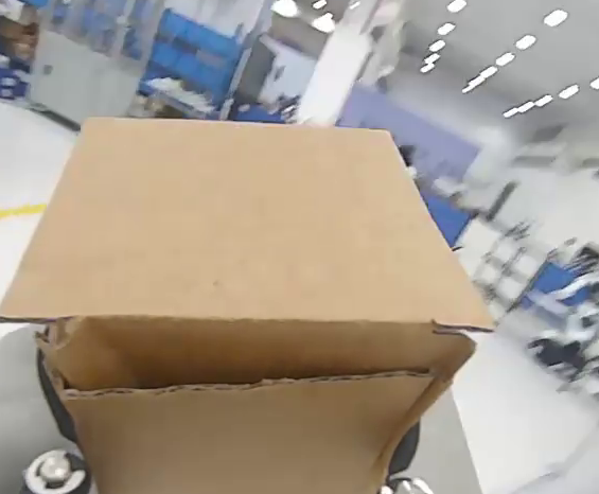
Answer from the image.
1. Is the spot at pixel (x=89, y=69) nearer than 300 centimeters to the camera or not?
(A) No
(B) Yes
A
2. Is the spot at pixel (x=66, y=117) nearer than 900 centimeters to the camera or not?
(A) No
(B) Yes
B
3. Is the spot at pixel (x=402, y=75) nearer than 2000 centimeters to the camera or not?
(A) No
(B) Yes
B
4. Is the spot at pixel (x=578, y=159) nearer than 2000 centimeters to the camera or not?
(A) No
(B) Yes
B
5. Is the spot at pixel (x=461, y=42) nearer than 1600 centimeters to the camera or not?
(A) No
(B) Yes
B
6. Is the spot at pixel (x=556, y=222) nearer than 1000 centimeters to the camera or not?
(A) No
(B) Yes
B
